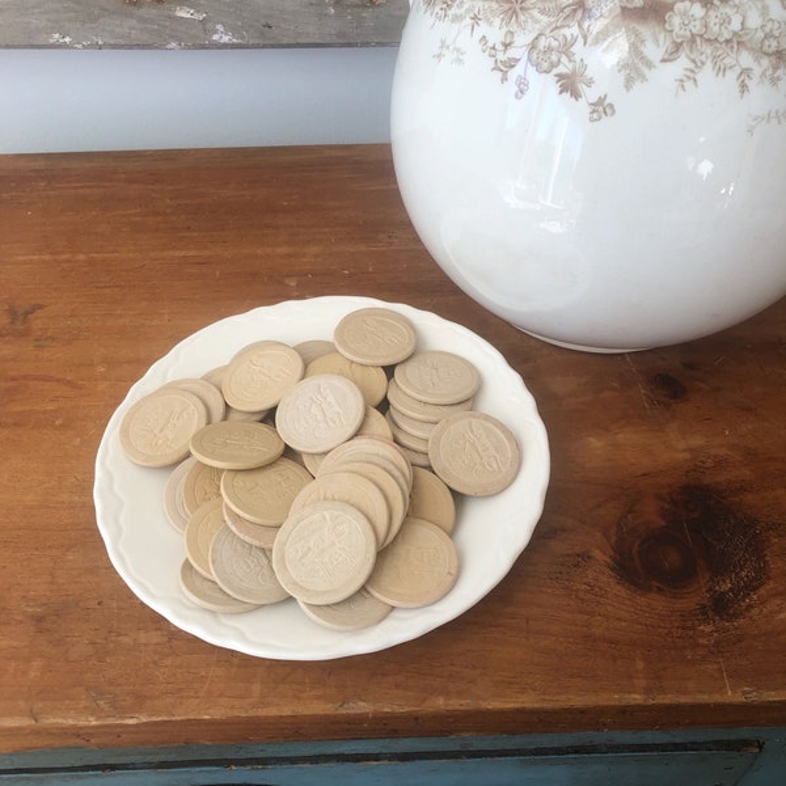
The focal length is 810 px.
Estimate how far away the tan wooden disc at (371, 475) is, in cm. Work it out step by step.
Edge pixels: (324, 461), (393, 539)
True span ~ 5.8 cm
Span in the image = sqrt((393 - 324)**2 + (539 - 461)**2) = 104 px
Distance from the camera = focal length * true span / span in the image = 810 * 5.8 / 104 = 45.2 cm
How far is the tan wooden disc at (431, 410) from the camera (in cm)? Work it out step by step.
Edge pixels: (388, 388), (471, 408)
True span ~ 5.4 cm
Span in the image = sqrt((471 - 388)**2 + (408 - 388)**2) = 85 px
Distance from the camera = focal length * true span / span in the image = 810 * 5.4 / 85 = 51.5 cm
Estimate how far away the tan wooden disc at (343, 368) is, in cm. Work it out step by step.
Edge pixels: (308, 364), (385, 397)
True span ~ 5.5 cm
Span in the image = sqrt((385 - 308)**2 + (397 - 364)**2) = 84 px
Distance from the camera = focal length * true span / span in the image = 810 * 5.5 / 84 = 53.0 cm
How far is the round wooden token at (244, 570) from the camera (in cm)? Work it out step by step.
Edge pixels: (210, 548), (289, 596)
True span ~ 4.9 cm
Span in the image = sqrt((289 - 210)**2 + (596 - 548)**2) = 92 px
Distance from the camera = focal length * true span / span in the image = 810 * 4.9 / 92 = 43.1 cm
